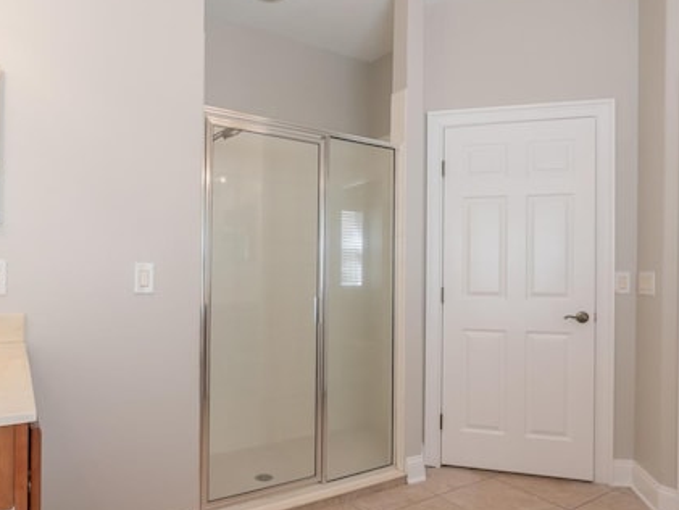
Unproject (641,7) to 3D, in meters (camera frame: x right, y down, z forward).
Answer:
(1.63, -1.35, 2.81)

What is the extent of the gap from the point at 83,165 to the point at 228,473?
156 centimetres

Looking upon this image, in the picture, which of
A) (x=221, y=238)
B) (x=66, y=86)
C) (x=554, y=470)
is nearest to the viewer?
(x=66, y=86)

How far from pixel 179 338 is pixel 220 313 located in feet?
1.07

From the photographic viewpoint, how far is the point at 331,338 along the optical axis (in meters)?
2.63

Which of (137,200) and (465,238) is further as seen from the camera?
(465,238)

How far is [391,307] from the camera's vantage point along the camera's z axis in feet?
9.28

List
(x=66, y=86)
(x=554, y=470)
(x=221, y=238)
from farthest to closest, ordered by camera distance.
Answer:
(x=554, y=470) → (x=221, y=238) → (x=66, y=86)

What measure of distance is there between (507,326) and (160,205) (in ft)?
6.84

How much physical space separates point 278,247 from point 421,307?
970 millimetres

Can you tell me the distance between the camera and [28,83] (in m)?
1.62

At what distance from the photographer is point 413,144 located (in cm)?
285

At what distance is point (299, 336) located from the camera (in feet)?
8.35

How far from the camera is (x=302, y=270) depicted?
2.56m

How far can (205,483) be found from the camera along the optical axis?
207 centimetres

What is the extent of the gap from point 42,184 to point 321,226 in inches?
53.9

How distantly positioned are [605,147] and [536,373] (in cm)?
133

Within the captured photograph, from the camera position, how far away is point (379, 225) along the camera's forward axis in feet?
9.26

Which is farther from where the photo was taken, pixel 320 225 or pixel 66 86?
pixel 320 225

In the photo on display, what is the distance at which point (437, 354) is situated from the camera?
2.90 meters

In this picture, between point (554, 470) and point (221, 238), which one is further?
point (554, 470)

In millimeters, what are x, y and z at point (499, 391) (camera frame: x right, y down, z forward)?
(931, 814, 2890)

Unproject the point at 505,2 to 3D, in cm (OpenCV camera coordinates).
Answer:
(97, -150, 298)
